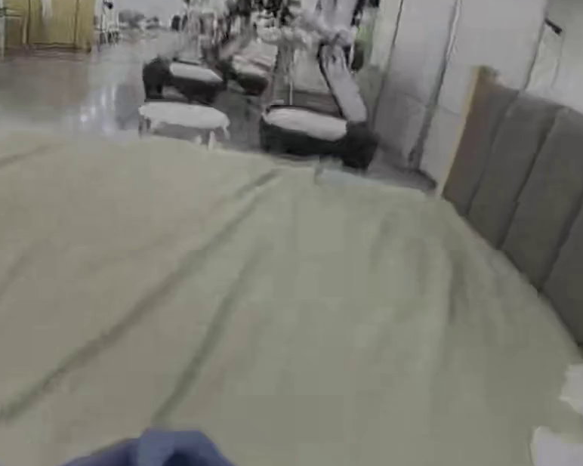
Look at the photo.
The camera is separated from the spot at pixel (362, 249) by 70.0 centimeters.
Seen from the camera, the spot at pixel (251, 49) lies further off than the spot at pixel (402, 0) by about 100.5 centimeters.
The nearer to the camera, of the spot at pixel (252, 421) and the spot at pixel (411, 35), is the spot at pixel (252, 421).
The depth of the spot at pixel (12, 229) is 47.6 centimeters.
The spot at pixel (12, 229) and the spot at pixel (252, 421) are 40.0 centimeters apart.
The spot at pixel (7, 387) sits 27.1 centimeters from the camera.
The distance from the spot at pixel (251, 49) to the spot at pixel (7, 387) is 503.4 centimeters.
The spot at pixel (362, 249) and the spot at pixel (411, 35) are 355.9 centimeters apart.
